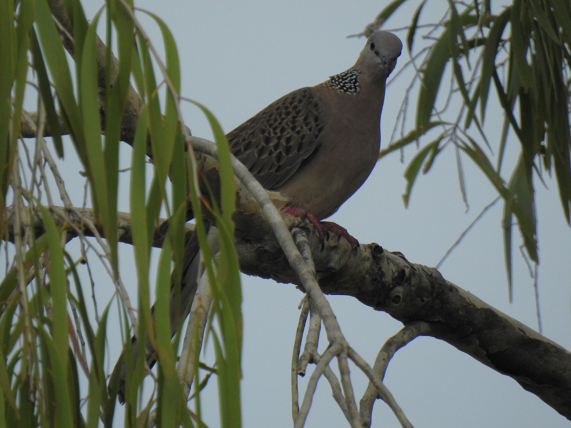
Input: Need to know the nearer one: the spotted dove or pixel [566, 189]. Use a full sentence.
Output: Measured from the camera, the closer of the spotted dove and pixel [566, 189] is pixel [566, 189].
Input: If I'm looking through this camera, how far away is pixel [225, 252]? Use a full sentence.
Output: Pixel [225, 252] has a depth from the camera of 15.4 in.
Input: What's the 3D distance the spotted dove seen at [309, 148] to pixel [225, 252]? Use a full sentence.
Output: Going straight from the spotted dove seen at [309, 148] to pixel [225, 252] covers 12.6 in.
